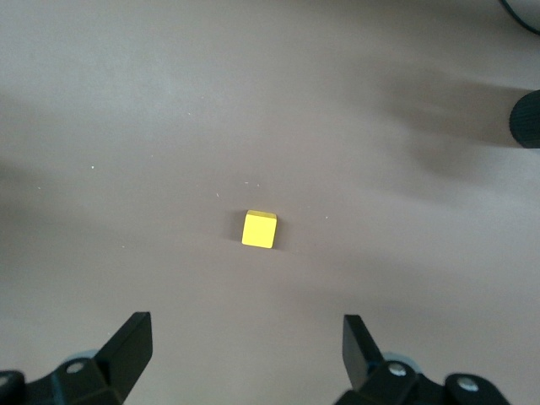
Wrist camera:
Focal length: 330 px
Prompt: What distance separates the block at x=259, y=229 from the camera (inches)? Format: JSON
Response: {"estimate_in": 20.6}

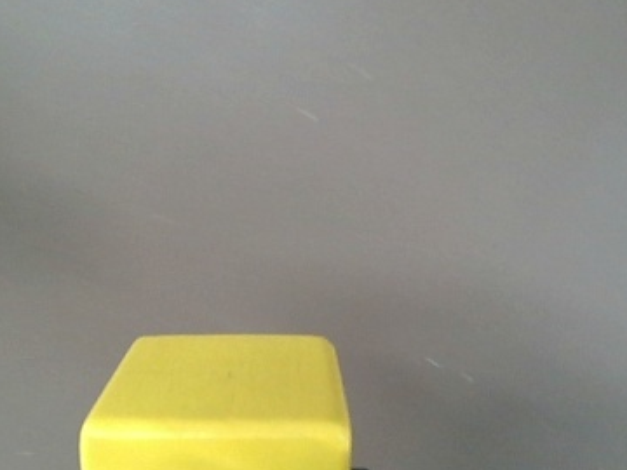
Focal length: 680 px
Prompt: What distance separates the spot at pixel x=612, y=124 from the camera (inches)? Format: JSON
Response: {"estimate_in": 13.7}

